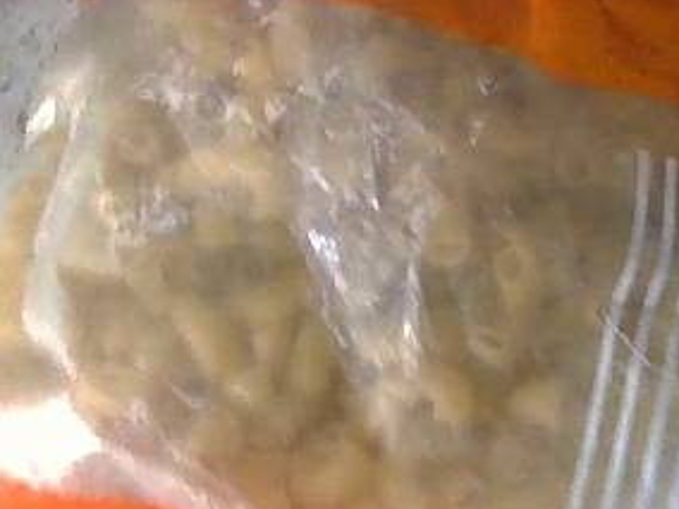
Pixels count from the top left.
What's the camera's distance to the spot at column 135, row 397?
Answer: Around 18.9 centimeters
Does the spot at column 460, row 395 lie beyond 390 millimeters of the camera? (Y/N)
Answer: N
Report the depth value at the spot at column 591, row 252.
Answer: Around 16.9 centimeters
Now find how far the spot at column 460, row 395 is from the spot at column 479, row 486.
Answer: Around 1.7 centimeters
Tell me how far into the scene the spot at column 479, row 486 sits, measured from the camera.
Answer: Around 17.0 centimeters
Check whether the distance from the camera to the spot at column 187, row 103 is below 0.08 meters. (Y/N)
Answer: N
